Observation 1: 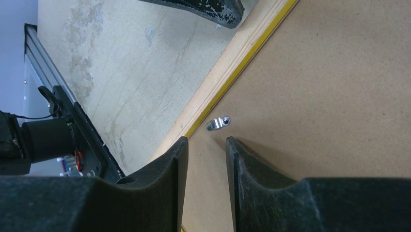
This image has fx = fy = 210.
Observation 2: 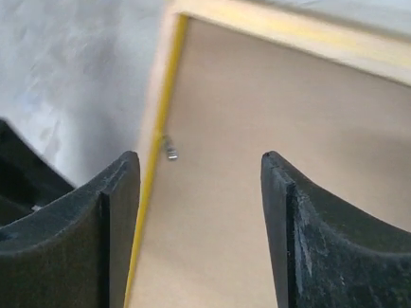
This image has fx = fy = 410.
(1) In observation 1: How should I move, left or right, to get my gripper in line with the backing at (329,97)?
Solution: Right.
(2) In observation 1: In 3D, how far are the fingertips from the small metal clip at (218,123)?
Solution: 1.7 cm.
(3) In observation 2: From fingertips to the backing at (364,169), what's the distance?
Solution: 8.2 cm.
